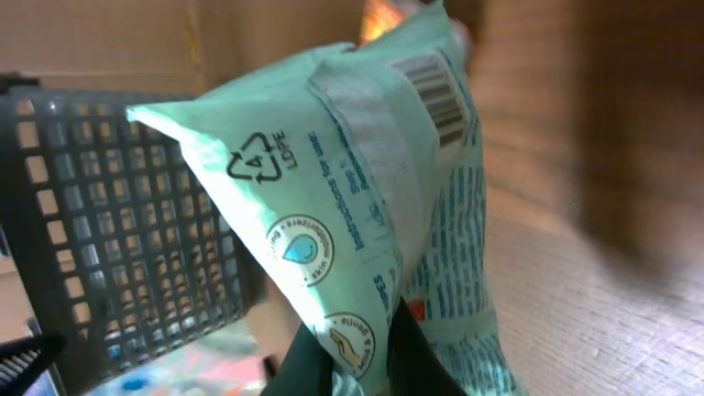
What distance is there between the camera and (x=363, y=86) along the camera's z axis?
7.9 centimetres

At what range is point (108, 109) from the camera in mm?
402

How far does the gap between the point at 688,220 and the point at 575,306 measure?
0.049 meters

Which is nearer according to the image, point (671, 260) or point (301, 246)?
point (301, 246)

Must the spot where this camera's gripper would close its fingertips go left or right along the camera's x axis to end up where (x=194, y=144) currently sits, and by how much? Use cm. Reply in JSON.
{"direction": "left", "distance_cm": 2.9}

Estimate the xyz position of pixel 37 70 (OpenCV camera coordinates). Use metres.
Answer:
(-0.587, -0.237, 0.668)

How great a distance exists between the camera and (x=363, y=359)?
0.224ft

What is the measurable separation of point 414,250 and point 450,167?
0.027m

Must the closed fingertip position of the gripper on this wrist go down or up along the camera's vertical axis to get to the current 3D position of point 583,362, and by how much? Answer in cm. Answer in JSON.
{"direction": "down", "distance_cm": 2.8}

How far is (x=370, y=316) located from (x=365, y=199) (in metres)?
0.023

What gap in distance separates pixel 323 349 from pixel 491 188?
119 millimetres

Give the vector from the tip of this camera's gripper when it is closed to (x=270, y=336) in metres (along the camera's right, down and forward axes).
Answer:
(-0.137, 0.208, 0.524)

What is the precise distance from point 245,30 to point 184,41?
17.33 inches

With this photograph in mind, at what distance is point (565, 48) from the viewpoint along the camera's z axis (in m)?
0.120

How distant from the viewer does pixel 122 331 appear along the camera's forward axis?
0.467 m

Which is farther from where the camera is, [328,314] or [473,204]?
[473,204]

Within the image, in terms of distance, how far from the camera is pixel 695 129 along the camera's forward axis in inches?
3.76

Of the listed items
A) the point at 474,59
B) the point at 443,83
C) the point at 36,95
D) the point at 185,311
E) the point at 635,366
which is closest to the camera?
the point at 443,83

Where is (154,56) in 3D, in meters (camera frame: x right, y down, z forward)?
(-0.414, -0.298, 0.755)

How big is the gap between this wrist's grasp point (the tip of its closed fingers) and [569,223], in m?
0.092

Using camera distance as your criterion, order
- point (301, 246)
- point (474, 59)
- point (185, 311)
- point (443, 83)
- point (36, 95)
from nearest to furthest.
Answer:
point (301, 246) → point (443, 83) → point (474, 59) → point (36, 95) → point (185, 311)

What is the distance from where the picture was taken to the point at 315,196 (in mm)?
69

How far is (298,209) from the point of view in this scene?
0.222 feet

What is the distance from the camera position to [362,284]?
2.80 inches

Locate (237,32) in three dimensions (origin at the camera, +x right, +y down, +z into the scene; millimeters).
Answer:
(-148, -217, 470)

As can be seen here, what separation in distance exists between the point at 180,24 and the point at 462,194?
2.857 ft

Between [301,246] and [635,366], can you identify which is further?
[635,366]
